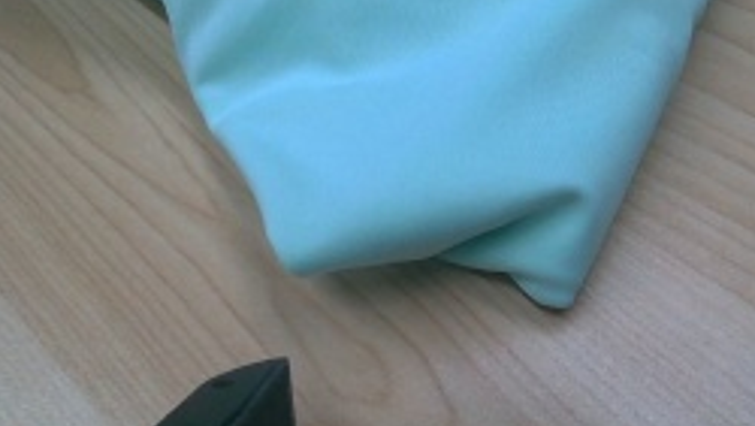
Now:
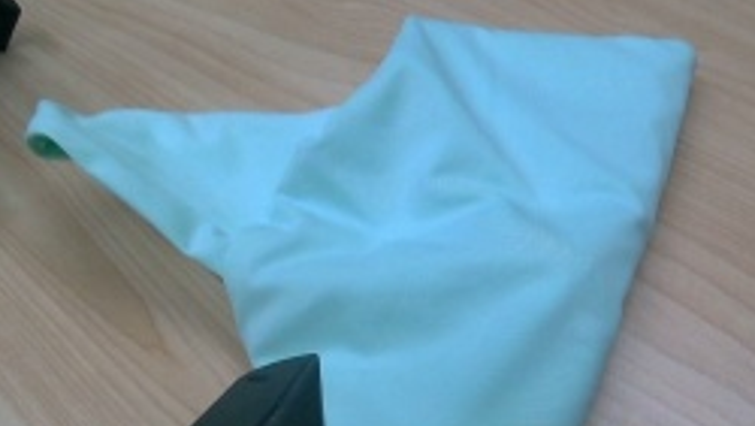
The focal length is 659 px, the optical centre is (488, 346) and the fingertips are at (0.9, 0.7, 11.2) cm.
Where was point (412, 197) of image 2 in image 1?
out of view
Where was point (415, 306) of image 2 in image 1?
[405, 4]
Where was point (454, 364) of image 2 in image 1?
[455, 67]
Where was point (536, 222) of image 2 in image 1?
out of view
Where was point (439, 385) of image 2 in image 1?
[433, 92]
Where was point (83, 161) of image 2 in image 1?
out of view
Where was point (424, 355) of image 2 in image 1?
[414, 61]
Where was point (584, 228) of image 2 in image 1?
out of view
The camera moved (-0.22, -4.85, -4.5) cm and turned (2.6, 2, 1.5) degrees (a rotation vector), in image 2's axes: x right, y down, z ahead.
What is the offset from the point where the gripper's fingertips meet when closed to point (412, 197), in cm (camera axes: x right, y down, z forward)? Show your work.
In image 1: out of view, so can't triangulate
Estimated depth ≈ 19.1 cm
Right of the camera = (x − centre x) × depth / focal length = (412 − 488) × 19.1 / 659 = -2.2 cm
Down from the camera = (y − centre y) × depth / focal length = (197 − 346) × 19.1 / 659 = -4.3 cm
Offset = (right, down, depth) − fingertips = (-2.2, -4.3, 19.1) − (0.9, 0.7, 11.2) = (-3.1, -5.0, 7.9) cm
Between the fingers? no
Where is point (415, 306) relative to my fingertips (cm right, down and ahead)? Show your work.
In image 1: (405, 4)
Lens distortion: small
Corrected for the turn = (405, 4) rotated by (-2.6, -2, -1.5) degrees = (375, 42)
Disparity in y = 42 − 306 = -264 px
Pixels from centre = 42 − 346 = -304 px
Depth = (focal length × move down − pixels from centre × move ahead) / disparity = (659 × (-4.85) − (-304) × (-4.5)) / (-264) = (-3196.15 − 1368) / (-264) = -4564.15 / (-264) = 17.3 cm
Right of the camera = (x − centre x) × depth / focal length = (415 − 488) × 17.3 / 659 = -1.9 cm
Down from the camera = (y − centre y) × depth / focal length = (306 − 346) × 17.3 / 659 = -1.1 cm
Offset = (right, down, depth) − fingertips = (-1.9, -1.1, 17.3) − (0.9, 0.7, 11.2) = (-2.8, -1.8, 6.1) cm
Between the fingers? no
